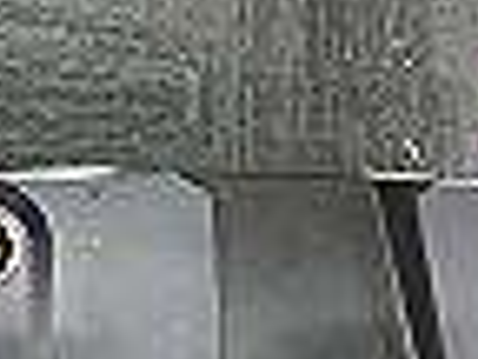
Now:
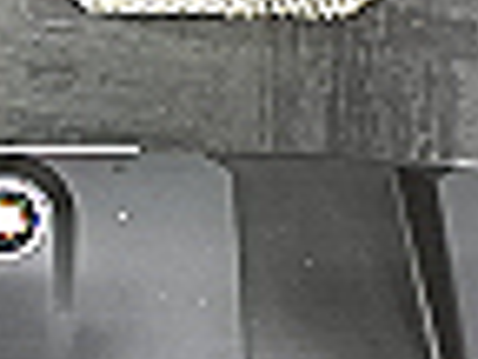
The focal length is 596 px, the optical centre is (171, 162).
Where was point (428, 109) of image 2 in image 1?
[401, 17]
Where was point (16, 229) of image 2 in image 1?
moved
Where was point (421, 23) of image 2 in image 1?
out of view
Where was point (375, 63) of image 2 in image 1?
out of view
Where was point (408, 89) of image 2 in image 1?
out of view
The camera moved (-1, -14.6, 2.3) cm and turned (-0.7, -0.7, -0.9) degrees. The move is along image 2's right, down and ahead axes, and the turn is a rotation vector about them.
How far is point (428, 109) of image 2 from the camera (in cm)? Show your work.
In image 1: (401, 17)
Lens distortion: small
With the camera's turn undone = (401, 17) rotated by (0.7, 0.7, 0.9) degrees = (412, 12)
Disparity in y = 12 - 109 = -97 px
Pixels from centre = 12 - 162 = -150 px
Depth = (focal length * move down - pixels from centre * move ahead) / disparity = (596 * (-14.6) - (-150) * 2.3) / (-97) = (-8701.6 - (-345)) / (-97) = -8356.6 / (-97) = 86.2 cm
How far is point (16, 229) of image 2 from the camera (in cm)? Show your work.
In image 1: it moved, so can't triangulate
Estimated depth ≈ 41.8 cm
